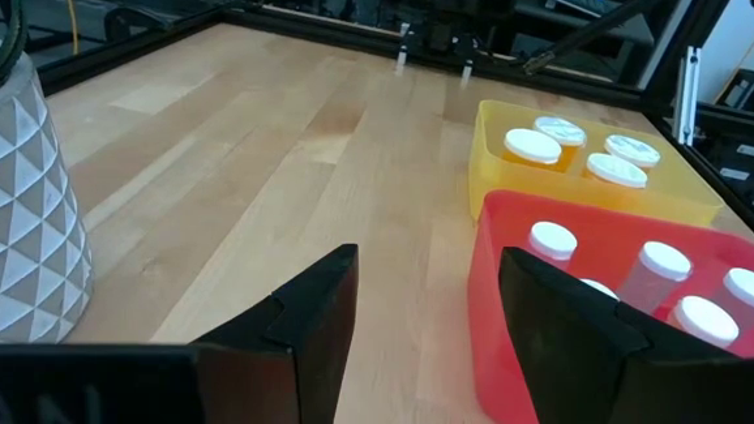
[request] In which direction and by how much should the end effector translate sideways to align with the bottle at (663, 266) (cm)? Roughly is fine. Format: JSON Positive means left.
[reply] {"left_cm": -15}
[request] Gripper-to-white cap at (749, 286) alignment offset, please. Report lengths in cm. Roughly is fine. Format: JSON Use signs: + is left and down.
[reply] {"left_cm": -19, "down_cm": 8}
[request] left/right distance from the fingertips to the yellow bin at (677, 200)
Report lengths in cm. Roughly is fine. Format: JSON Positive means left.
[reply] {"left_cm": -20}
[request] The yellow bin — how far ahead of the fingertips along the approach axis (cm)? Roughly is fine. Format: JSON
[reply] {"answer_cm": 19}
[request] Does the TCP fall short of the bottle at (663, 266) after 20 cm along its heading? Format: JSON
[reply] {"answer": false}
